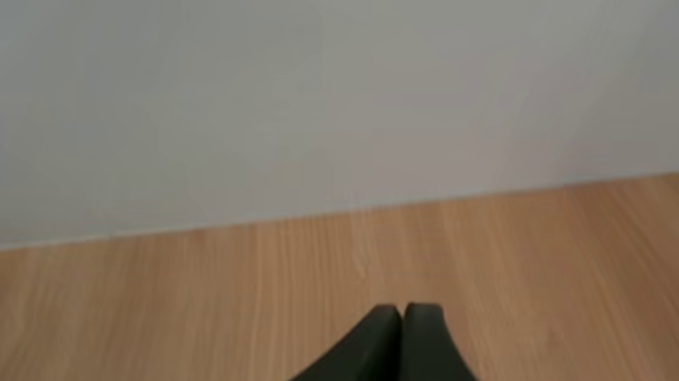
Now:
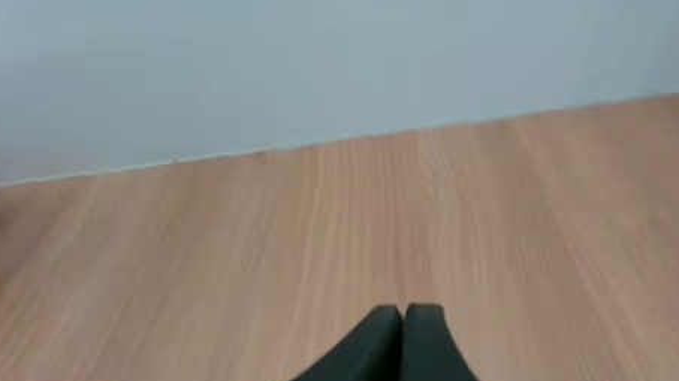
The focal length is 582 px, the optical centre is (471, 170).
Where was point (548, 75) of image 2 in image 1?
[474, 166]
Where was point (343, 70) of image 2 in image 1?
[282, 162]
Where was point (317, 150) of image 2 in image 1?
[255, 228]
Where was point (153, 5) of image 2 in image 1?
[91, 107]
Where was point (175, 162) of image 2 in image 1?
[113, 233]
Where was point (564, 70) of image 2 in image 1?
[489, 163]
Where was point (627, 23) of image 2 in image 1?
[549, 127]
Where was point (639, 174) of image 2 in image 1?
[544, 284]
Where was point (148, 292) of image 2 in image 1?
out of view
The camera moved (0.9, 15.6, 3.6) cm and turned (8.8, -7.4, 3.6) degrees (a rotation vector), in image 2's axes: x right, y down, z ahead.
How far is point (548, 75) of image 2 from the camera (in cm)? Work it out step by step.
In image 1: (474, 166)
Lens distortion: small
With the camera's turn undone = (474, 166) rotated by (-8.8, 7.4, -3.6) degrees = (553, 254)
Parallax in y = 254 - 75 = 179 px
Pixels from centre = 254 - 170 = 84 px
Depth = (focal length × move down - pixels from centre × move ahead) / parallax = (582 × 15.6 - 84 × 3.6) / 179 = (9079.2 - 302.4) / 179 = 8776.8 / 179 = 49.0 cm
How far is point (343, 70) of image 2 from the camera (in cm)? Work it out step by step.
In image 1: (282, 162)
Lens distortion: small
With the camera's turn undone = (282, 162) rotated by (-8.8, 7.4, -3.6) degrees = (363, 260)
Parallax in y = 260 - 70 = 190 px
Pixels from centre = 260 - 170 = 90 px
Depth = (focal length × move down - pixels from centre × move ahead) / parallax = (582 × 15.6 - 90 × 3.6) / 190 = (9079.2 - 324) / 190 = 8755.2 / 190 = 46.1 cm
